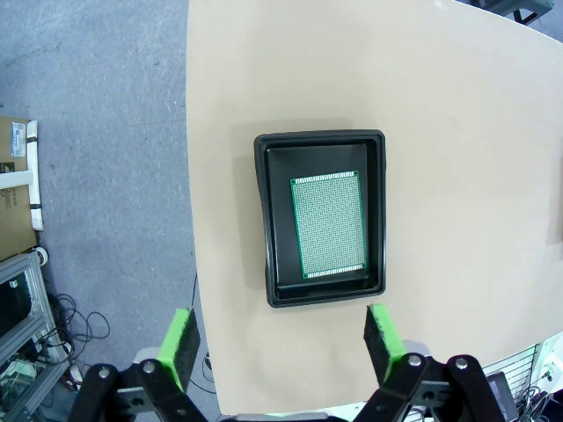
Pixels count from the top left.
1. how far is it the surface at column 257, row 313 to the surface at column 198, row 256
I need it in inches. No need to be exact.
4 inches.
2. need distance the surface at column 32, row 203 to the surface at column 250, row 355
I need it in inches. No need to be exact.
51 inches.
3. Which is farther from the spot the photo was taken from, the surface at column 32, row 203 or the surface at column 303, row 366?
The surface at column 32, row 203.
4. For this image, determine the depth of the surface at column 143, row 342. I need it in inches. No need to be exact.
51 inches.
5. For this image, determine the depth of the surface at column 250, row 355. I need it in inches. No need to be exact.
15 inches.
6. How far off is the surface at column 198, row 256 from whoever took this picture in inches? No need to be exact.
14 inches.
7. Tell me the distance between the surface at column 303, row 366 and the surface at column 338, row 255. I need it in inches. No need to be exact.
6 inches.
